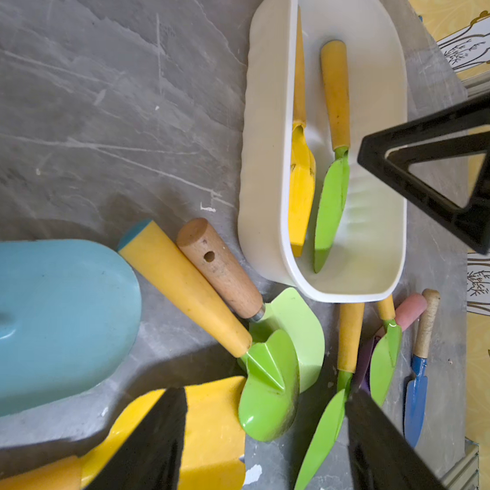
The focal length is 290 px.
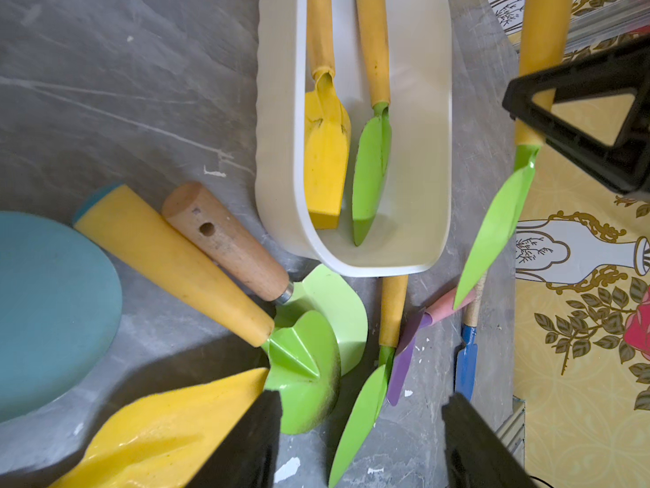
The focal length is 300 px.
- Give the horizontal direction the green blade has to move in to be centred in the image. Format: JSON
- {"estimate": "left"}
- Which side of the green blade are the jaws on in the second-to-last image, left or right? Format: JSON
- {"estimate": "left"}
